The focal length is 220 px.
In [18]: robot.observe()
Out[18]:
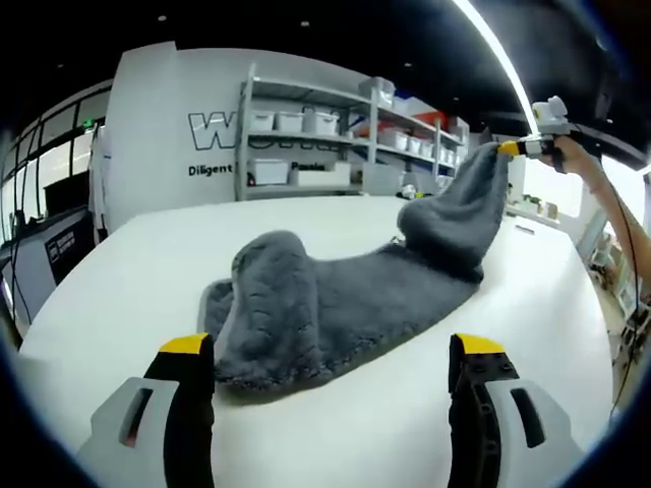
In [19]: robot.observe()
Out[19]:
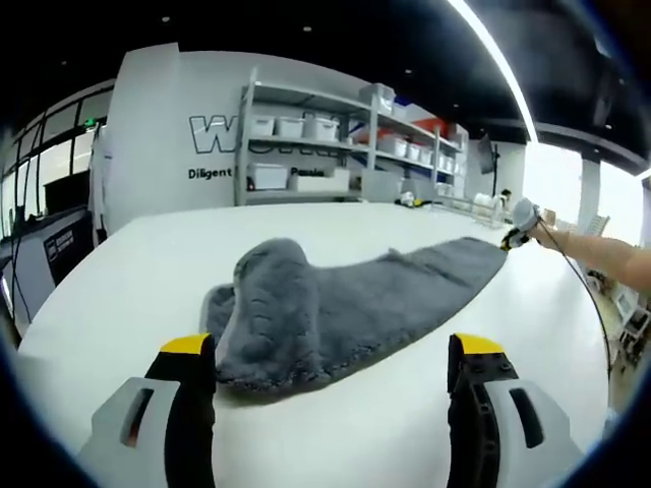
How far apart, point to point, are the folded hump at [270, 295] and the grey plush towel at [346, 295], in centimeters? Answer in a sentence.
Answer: The actual distance between the folded hump at [270, 295] and the grey plush towel at [346, 295] is close to 10.1 cm.
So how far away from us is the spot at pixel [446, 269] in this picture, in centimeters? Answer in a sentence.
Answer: The spot at pixel [446, 269] appears at a camera distance of 34.8 cm.
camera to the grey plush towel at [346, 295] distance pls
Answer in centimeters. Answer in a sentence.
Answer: Relative to the camera, the grey plush towel at [346, 295] sits at a depth of 26.0 cm.
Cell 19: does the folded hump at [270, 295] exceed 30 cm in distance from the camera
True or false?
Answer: false
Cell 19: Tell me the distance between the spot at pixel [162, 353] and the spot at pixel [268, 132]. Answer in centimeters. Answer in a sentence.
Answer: The actual distance between the spot at pixel [162, 353] and the spot at pixel [268, 132] is close to 227.6 cm.
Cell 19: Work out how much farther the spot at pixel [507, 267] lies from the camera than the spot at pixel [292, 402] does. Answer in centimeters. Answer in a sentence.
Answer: The distance from the camera to the spot at pixel [507, 267] exceeds that to the spot at pixel [292, 402] by 26.0 cm.
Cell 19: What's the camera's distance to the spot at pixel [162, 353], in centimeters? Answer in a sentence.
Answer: In camera coordinates, the spot at pixel [162, 353] has a depth of 6.9 cm.
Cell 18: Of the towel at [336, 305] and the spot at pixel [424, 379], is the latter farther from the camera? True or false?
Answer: false
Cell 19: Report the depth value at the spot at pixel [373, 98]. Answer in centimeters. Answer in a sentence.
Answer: Seen from the camera, the spot at pixel [373, 98] lies at a depth of 218.8 cm.
